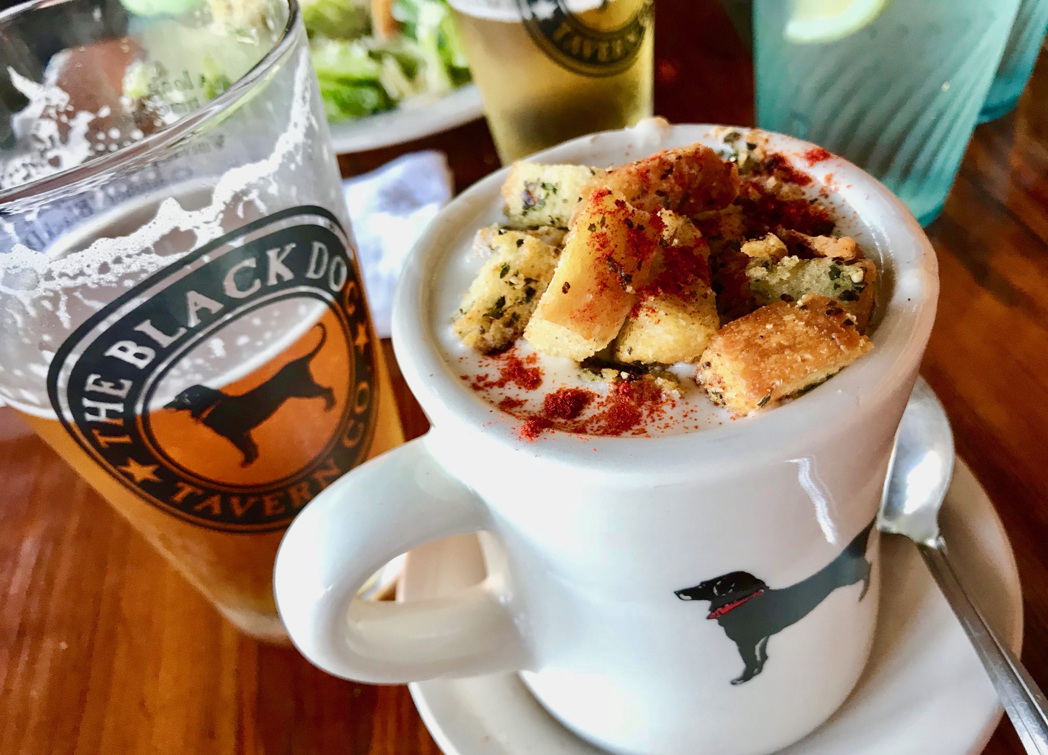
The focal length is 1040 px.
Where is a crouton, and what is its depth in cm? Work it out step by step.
Pixel: (595, 277)
Edges: (556, 354), (631, 208)
Size in the image = √((631 − 556)² + (354 − 208)²) = 164 px
Physical size ≈ 2.5 cm
Depth = focal length × physical size ÷ size in the image = 1040 × 2.5 ÷ 164 = 15.9 cm
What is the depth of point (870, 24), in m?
0.26
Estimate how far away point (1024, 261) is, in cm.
27.6
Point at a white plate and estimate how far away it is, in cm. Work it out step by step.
Pixel: (408, 122)
Edges: (331, 143), (482, 102)
Size in the image = √((482 − 331)² + (143 − 102)²) = 156 px
Physical size ≈ 5.2 cm
Depth = focal length × physical size ÷ size in the image = 1040 × 5.2 ÷ 156 = 34.7 cm
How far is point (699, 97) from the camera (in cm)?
37.3
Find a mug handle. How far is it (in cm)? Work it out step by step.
Pixel: (362, 548)
Edges: (334, 483), (448, 674)
Size in the image = √((448 − 334)² + (674 − 483)²) = 222 px
Physical size ≈ 3.5 cm
Depth = focal length × physical size ÷ size in the image = 1040 × 3.5 ÷ 222 = 16.4 cm
